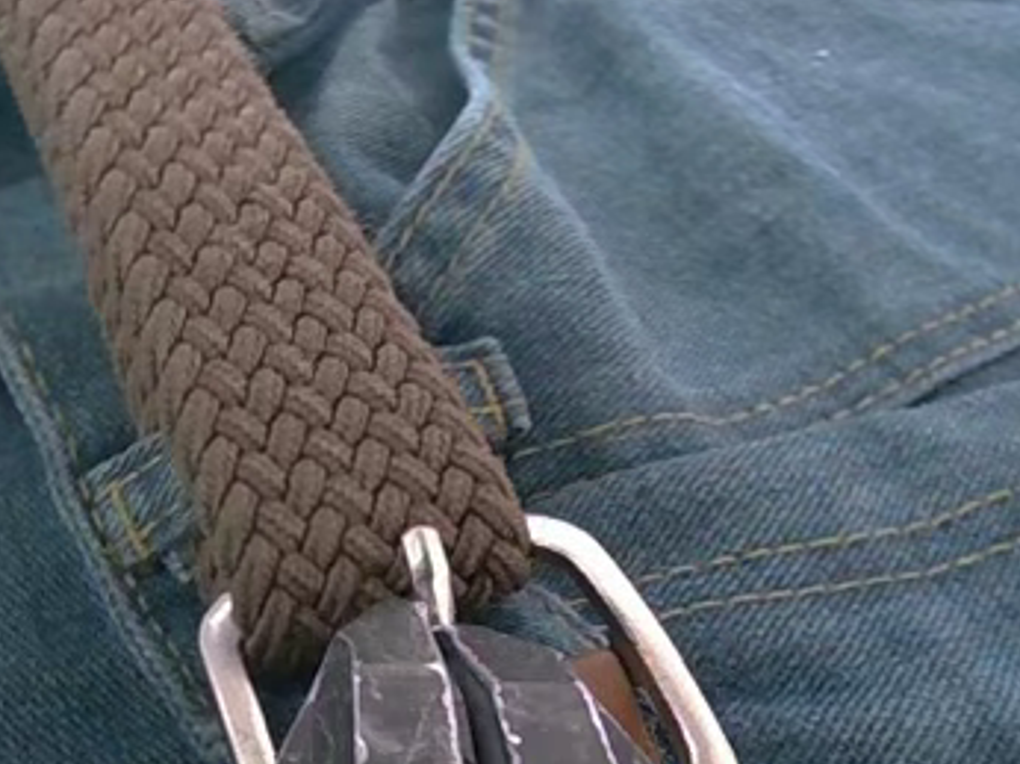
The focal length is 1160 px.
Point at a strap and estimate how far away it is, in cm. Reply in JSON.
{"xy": [316, 423], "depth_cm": 11.3}
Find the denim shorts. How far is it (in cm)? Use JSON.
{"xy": [835, 210], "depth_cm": 18.3}
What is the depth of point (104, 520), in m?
0.130
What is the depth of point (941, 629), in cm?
12.5
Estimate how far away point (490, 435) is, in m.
0.142
